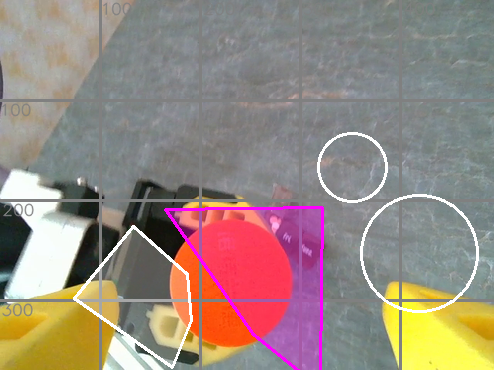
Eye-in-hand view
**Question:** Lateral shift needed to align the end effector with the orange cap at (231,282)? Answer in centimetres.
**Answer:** left: 0.8 cm

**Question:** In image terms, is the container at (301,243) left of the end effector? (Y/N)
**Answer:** N

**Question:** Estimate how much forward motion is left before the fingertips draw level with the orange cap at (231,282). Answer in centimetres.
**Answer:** around 2.3 cm

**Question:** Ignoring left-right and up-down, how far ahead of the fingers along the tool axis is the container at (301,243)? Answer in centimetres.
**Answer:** around 23.0 cm

